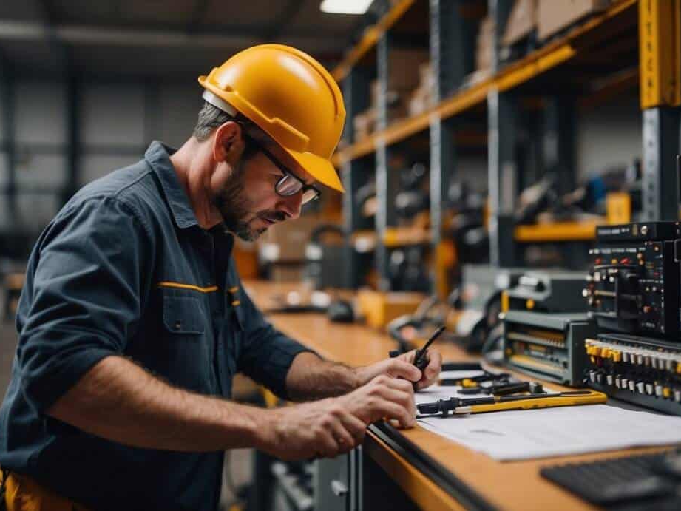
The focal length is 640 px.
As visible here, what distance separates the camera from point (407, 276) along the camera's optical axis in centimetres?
368

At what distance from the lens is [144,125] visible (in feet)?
41.0

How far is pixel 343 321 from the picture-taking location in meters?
2.88

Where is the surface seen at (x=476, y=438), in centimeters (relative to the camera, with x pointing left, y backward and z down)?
(-22, -104, 30)

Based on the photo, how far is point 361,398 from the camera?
3.64 ft

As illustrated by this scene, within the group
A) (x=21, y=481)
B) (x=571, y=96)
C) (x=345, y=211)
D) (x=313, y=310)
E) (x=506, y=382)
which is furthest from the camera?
(x=345, y=211)

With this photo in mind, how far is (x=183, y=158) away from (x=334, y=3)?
4363 mm

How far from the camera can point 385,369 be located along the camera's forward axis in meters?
1.44

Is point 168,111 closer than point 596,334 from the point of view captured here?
No

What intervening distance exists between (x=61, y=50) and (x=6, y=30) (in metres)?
2.01

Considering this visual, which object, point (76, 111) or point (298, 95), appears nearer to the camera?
point (298, 95)

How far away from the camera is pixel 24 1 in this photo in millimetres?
8251

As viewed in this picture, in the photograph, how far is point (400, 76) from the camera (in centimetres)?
352

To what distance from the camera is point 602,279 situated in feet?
4.49

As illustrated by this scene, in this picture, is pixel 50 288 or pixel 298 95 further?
pixel 298 95

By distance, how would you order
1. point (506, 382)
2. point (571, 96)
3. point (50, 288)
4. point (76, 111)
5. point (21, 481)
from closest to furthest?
point (50, 288)
point (21, 481)
point (506, 382)
point (571, 96)
point (76, 111)

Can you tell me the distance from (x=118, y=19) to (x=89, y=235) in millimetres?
9173

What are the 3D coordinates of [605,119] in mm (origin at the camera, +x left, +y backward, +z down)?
(-3172, -7833, -1634)

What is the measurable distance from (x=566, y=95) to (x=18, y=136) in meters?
12.1

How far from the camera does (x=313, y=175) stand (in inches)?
54.3

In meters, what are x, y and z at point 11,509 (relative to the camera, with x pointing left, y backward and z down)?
(0.64, -1.20, 0.49)

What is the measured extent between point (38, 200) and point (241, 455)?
34.8 ft

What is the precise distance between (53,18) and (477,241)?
8.39m
